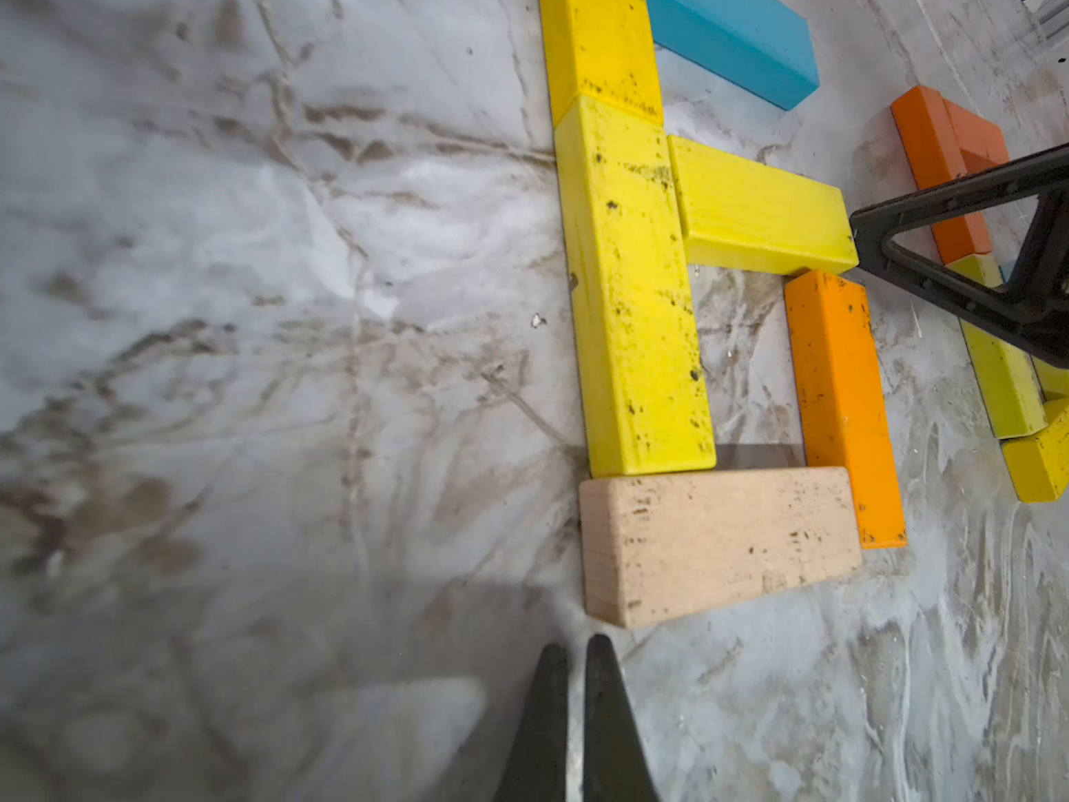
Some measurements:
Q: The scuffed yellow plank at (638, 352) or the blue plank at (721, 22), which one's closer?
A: scuffed yellow plank
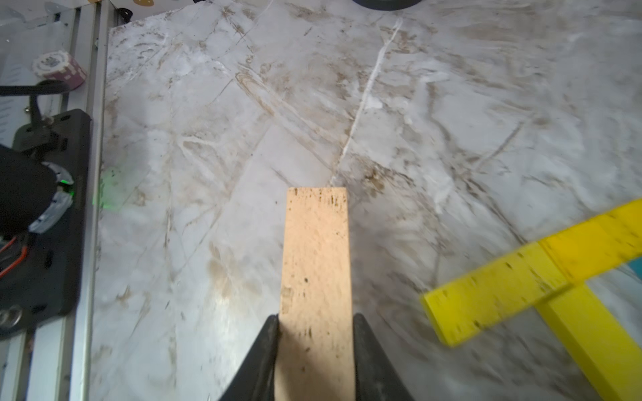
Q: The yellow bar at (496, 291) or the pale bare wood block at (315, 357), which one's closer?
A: pale bare wood block
